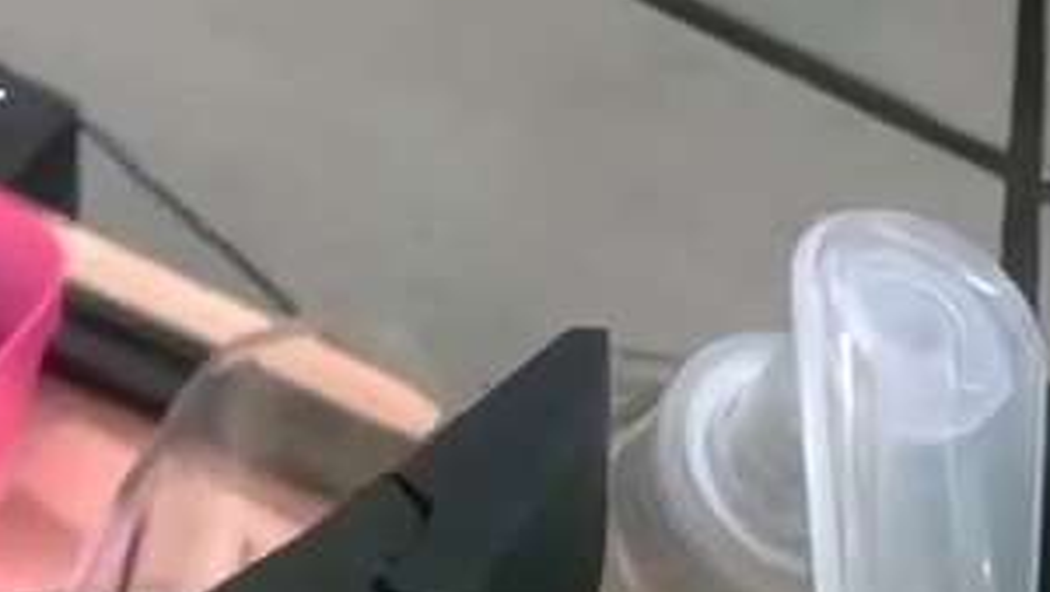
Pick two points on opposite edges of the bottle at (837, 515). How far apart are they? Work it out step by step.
Real span ~ 3.4 cm
Endpoints: (614, 504), (1037, 526)
Span in the image = sqrt((1037 - 614)**2 + (526 - 504)**2) = 424 px
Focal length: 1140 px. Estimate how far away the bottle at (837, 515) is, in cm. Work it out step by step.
Depth = focal length * real span / span in the image = 1140 * 3.4 / 424 = 9.1 cm
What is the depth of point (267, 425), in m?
0.306
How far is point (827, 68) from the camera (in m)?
2.018
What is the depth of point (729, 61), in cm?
193.7
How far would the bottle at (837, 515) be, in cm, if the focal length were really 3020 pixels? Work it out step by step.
Depth = focal length * real span / span in the image = 3020 * 3.4 / 424 = 24.2 cm
